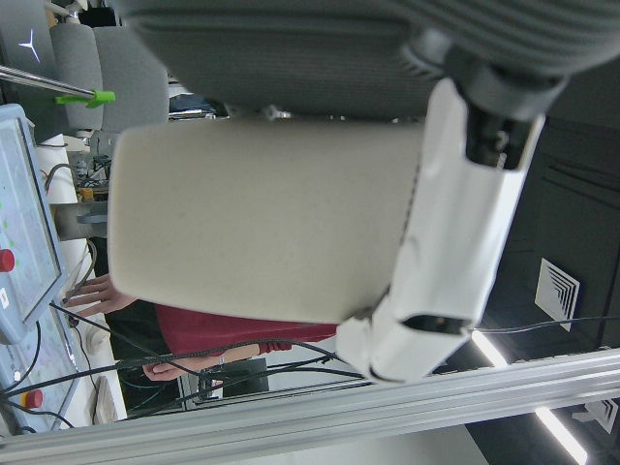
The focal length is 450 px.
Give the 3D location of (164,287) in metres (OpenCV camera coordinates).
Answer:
(-0.036, 0.014, 0.108)

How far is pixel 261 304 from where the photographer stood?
4.14 inches

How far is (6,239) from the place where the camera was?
1.922 feet

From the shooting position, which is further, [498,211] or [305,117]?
[305,117]

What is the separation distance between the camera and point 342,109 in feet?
0.328

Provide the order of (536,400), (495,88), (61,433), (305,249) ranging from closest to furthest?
1. (495,88)
2. (305,249)
3. (61,433)
4. (536,400)

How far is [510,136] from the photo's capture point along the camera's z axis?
0.070m

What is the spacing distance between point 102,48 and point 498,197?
202.5 centimetres

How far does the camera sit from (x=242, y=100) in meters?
0.101

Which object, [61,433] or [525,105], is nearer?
[525,105]

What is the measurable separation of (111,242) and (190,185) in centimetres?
2.5

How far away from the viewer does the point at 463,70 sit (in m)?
0.069

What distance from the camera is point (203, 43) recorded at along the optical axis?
82mm

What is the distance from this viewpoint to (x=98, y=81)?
68.54 inches

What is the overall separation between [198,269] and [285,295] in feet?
0.071

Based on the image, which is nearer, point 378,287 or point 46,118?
point 378,287

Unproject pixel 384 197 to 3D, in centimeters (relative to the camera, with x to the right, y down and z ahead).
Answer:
(1.6, -0.7, 9.9)

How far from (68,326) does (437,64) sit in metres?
1.010

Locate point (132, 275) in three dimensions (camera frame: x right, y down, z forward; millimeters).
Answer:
(-43, 11, 109)

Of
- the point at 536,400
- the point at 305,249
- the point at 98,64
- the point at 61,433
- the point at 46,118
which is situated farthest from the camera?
the point at 98,64

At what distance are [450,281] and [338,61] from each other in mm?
45

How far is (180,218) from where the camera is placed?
10.4 cm
